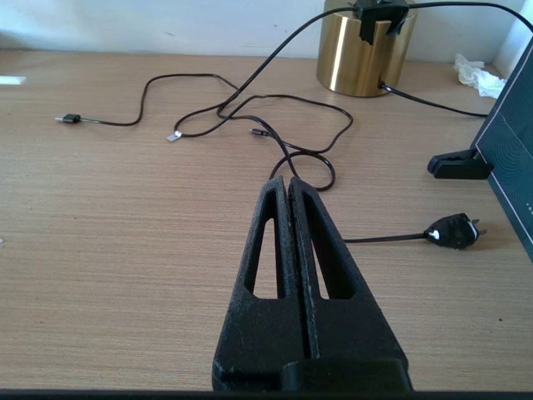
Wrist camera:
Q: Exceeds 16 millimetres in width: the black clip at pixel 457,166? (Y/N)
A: Y
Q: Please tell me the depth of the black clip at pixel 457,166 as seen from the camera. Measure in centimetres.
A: The camera is 40.8 centimetres from the black clip at pixel 457,166.
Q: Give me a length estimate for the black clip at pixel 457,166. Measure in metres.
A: Around 0.074 metres long.
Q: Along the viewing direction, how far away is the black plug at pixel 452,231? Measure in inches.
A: About 13.6 inches from the camera.
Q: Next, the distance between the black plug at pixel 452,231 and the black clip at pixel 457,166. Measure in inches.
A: 4.0 inches
